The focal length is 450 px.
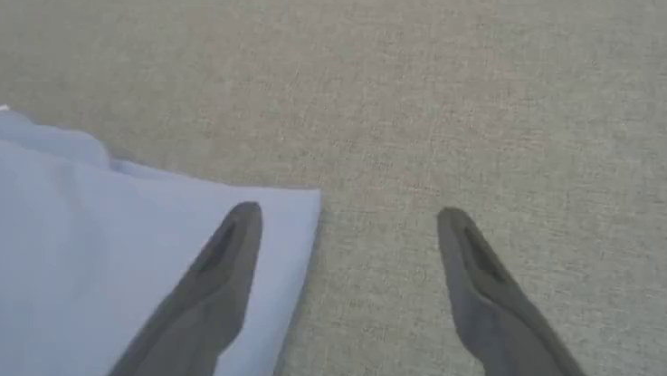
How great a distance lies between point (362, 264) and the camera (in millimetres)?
197

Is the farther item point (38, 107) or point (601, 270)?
point (38, 107)

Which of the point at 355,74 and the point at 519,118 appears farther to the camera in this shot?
the point at 355,74

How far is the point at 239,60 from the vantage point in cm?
25.7

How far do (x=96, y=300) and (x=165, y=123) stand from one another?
104mm

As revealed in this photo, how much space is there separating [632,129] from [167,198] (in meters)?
0.22

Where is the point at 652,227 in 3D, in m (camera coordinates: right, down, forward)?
(0.133, 0.017, 0.184)

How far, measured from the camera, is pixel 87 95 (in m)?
0.26

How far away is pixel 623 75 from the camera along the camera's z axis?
219mm

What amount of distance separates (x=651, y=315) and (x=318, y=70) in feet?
0.62

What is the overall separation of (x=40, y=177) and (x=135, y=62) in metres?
0.10

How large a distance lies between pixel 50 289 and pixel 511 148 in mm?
210

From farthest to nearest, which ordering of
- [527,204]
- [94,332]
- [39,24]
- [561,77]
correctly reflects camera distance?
[39,24]
[561,77]
[527,204]
[94,332]

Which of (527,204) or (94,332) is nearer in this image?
(94,332)

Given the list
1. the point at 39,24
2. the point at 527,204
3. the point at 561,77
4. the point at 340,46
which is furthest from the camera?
the point at 39,24

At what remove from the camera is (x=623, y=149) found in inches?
7.91

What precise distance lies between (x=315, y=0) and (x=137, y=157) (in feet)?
0.46

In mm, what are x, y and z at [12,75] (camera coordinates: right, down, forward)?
(-211, -74, 283)

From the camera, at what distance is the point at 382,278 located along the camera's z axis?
193mm

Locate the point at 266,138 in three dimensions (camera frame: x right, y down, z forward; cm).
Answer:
(-3.5, -2.6, 23.3)

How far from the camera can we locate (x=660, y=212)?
0.611 feet

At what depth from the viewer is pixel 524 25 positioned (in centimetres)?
24.2

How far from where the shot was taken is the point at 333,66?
0.810 feet
